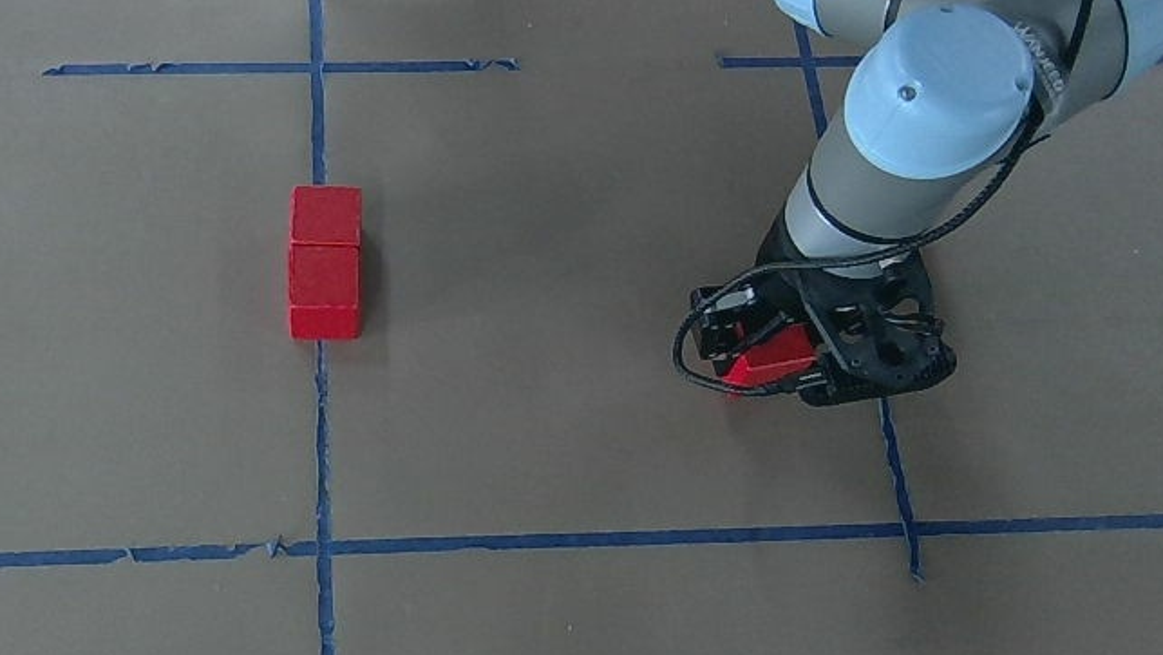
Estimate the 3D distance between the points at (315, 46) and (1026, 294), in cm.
58.0
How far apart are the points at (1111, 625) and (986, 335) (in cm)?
22.0
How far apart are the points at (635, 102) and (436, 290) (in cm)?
24.1
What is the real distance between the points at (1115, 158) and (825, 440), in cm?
37.1
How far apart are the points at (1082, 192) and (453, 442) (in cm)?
54.6
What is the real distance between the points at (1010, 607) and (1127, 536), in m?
0.11
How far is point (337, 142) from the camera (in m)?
0.96
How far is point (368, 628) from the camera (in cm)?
81.4
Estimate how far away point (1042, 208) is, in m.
0.97
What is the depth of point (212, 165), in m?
0.95
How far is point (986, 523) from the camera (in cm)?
86.1
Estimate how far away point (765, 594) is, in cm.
83.6
